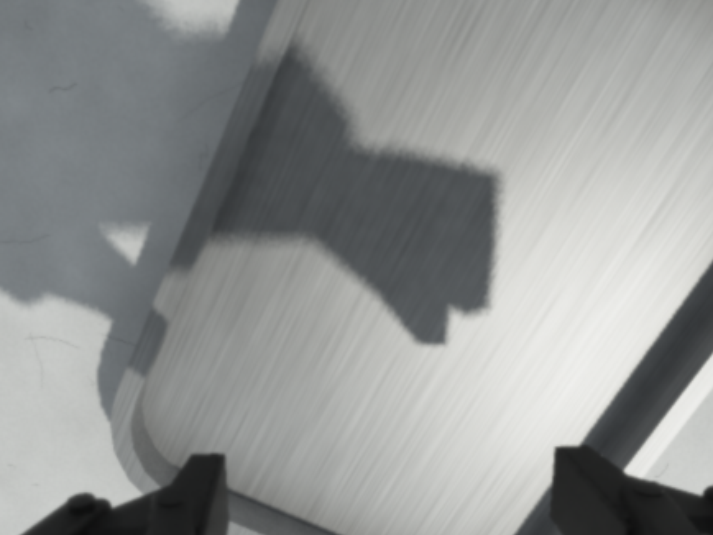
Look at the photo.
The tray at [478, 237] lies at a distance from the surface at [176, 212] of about 7.6 centimetres.
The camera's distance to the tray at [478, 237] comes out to 16.3 centimetres.
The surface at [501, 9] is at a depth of 14.9 centimetres.
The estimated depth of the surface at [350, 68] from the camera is 15.0 centimetres.
